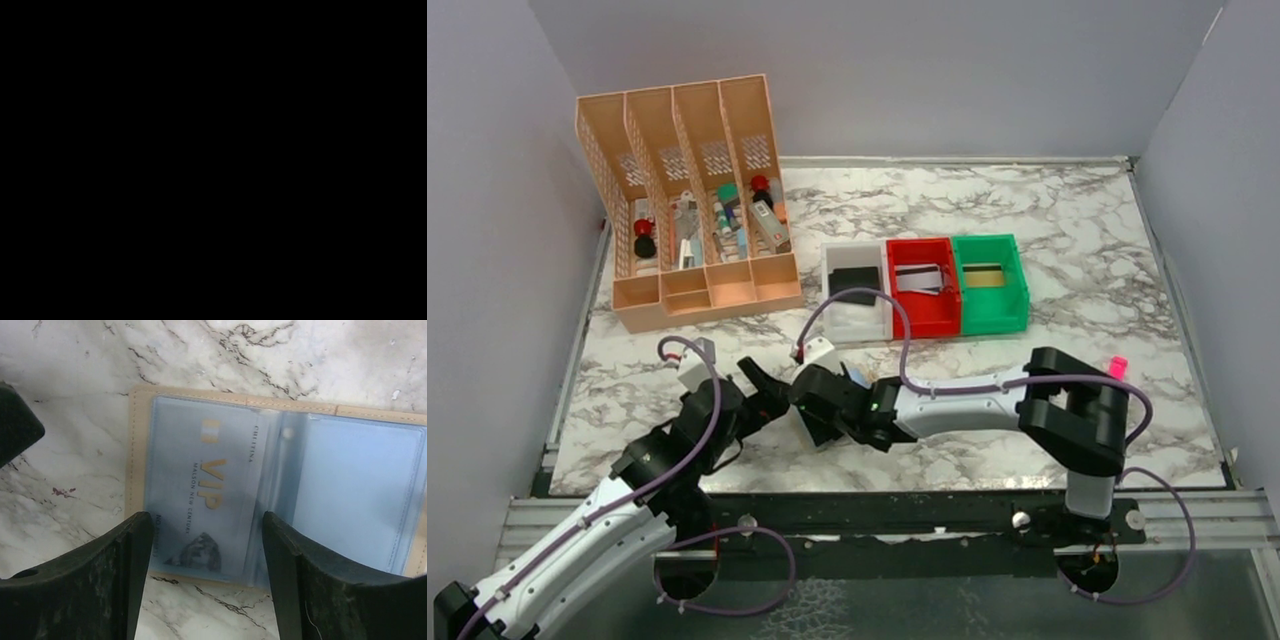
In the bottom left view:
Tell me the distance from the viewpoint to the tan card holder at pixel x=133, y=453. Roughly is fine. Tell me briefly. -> About 16 cm.
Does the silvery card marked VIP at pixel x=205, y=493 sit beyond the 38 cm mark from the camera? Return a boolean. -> false
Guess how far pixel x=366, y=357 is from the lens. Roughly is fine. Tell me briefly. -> I'd estimate 13 cm.
